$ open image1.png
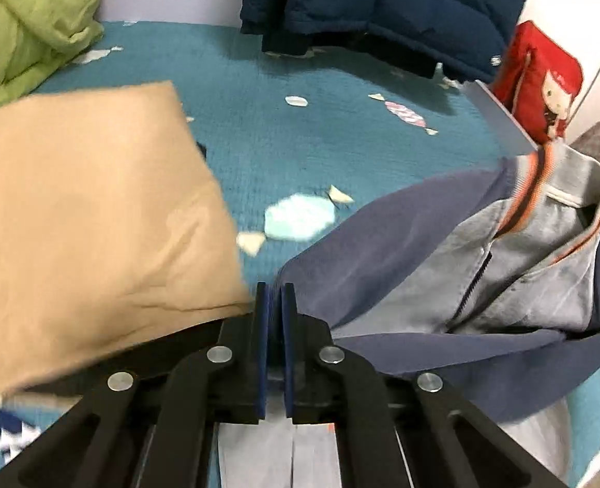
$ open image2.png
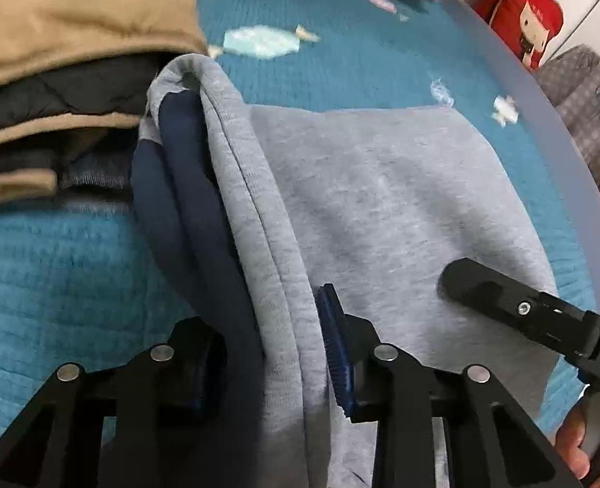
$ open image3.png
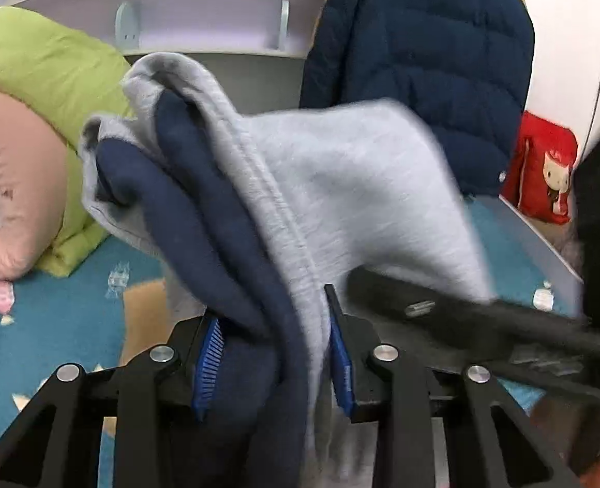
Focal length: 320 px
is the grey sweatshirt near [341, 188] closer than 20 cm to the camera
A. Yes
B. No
A
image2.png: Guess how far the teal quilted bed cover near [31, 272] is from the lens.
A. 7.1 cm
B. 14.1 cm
B
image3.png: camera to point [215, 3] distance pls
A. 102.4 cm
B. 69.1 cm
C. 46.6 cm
B
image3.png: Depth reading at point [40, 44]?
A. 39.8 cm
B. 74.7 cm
A
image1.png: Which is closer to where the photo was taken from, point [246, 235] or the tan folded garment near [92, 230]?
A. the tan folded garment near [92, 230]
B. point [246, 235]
A
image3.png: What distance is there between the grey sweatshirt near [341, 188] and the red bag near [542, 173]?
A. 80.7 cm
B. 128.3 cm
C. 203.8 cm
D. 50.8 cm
B
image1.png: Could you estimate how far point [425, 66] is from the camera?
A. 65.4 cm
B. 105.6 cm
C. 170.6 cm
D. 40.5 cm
A
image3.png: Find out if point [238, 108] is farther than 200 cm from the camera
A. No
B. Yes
A
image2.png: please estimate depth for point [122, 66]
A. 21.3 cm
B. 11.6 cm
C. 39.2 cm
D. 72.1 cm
B
